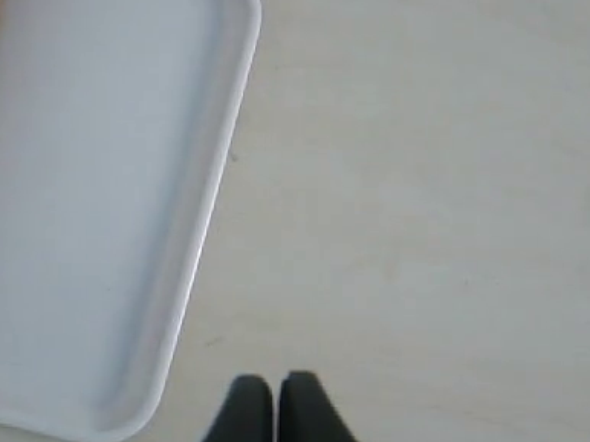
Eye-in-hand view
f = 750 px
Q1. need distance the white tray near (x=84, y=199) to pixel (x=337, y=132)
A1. around 14.0 cm

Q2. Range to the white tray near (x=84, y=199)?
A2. around 39.8 cm

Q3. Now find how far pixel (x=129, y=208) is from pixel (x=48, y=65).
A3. around 8.9 cm

